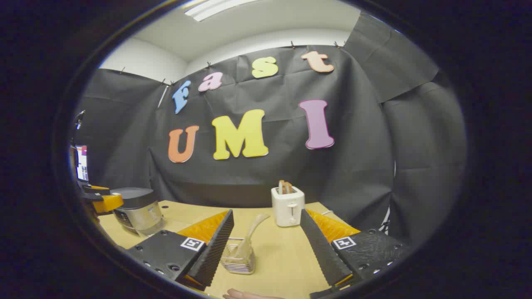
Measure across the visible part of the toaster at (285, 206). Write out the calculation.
Actual size ≈ 12.3 cm
Opposite edges: (272, 207), (304, 205)
Size in the image = √((304 - 272)² + (207 - 205)²) = 32 px
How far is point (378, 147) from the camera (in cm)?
56.2
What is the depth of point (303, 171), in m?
0.714
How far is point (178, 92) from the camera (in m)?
1.013
